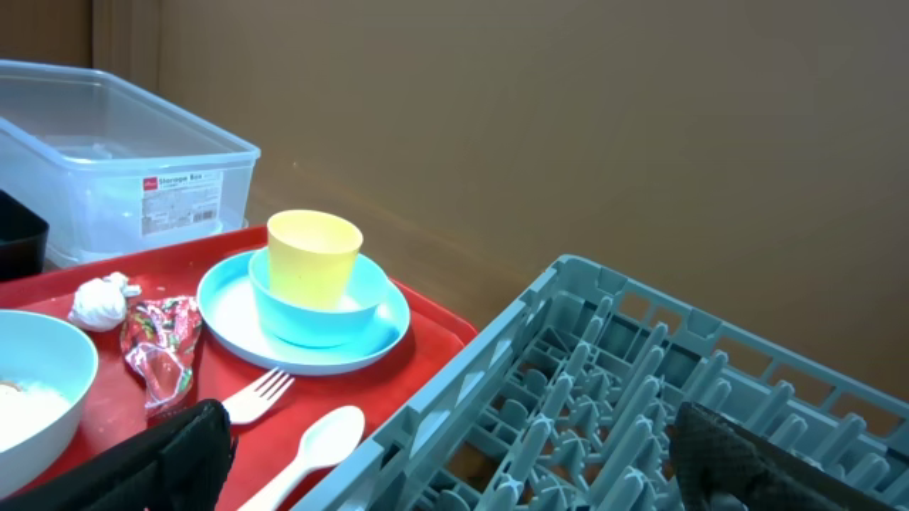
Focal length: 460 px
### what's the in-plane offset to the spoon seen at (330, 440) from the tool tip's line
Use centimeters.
7.9 centimeters left, 16.3 centimeters down

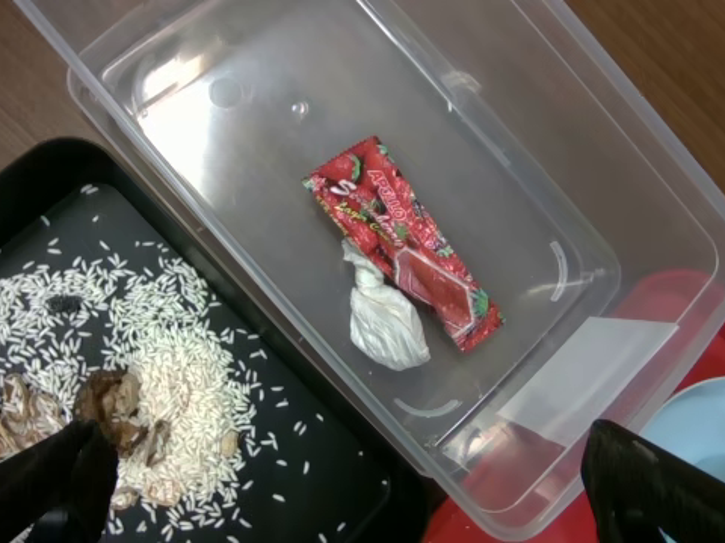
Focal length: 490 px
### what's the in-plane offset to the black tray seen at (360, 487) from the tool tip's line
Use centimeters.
0.6 centimeters right, 15.9 centimeters down

